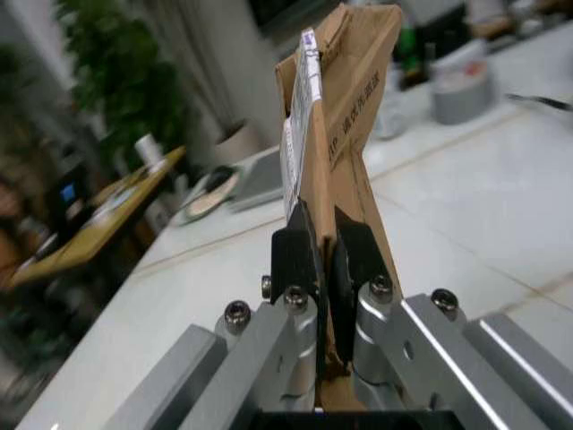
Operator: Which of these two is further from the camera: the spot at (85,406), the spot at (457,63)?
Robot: The spot at (457,63).
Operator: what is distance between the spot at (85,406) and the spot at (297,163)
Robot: 0.59 m.
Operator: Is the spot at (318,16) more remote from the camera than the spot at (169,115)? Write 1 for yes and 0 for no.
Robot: 0
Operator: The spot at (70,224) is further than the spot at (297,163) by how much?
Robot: 1.55 m.
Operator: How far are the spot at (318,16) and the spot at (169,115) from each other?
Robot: 1.50 m.
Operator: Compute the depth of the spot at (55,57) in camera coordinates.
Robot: 2.47 m.
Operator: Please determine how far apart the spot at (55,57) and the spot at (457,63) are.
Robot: 3.07 m.
